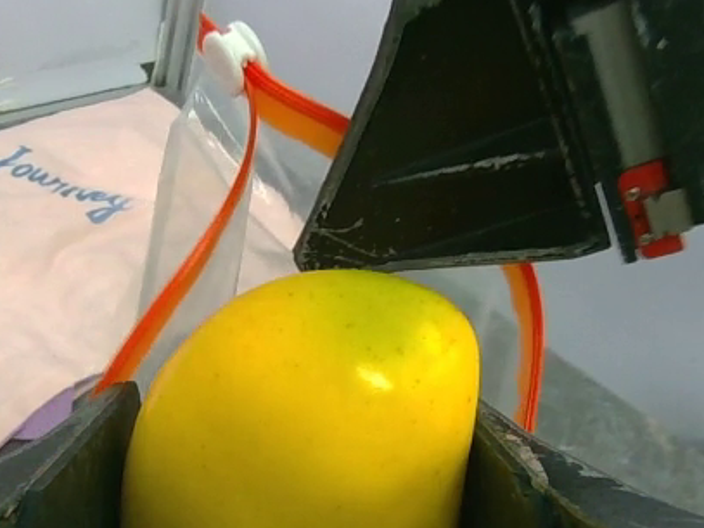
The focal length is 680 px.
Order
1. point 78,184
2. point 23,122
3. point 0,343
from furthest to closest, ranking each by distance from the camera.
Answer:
point 23,122, point 78,184, point 0,343

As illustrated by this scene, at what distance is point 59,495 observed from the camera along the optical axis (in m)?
0.09

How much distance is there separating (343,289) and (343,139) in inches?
2.37

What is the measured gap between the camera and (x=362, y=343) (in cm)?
10.0

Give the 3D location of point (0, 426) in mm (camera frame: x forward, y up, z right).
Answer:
(380, -96, -209)

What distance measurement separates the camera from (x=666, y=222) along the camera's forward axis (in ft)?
0.42

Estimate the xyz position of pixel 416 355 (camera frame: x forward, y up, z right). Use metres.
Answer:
(0.101, -0.014, 0.009)

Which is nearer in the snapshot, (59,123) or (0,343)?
(0,343)

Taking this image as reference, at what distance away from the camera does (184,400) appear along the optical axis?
0.337 feet

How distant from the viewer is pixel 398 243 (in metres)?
0.17

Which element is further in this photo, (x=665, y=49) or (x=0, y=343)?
(x=0, y=343)

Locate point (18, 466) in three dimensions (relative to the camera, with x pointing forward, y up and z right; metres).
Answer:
(0.092, -0.029, -0.048)

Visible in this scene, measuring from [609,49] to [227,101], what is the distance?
92 mm

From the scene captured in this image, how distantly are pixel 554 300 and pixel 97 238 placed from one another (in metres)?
0.43

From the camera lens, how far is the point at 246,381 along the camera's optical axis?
99mm

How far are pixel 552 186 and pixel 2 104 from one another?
0.66 meters

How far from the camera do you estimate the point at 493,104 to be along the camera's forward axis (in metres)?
0.14

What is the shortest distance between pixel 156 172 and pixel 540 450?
0.56m

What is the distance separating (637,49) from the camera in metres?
0.11

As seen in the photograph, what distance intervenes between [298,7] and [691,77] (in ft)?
2.17

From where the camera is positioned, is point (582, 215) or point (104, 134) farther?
point (104, 134)

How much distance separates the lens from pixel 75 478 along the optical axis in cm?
9.6

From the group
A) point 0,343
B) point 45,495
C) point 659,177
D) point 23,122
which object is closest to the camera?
point 45,495
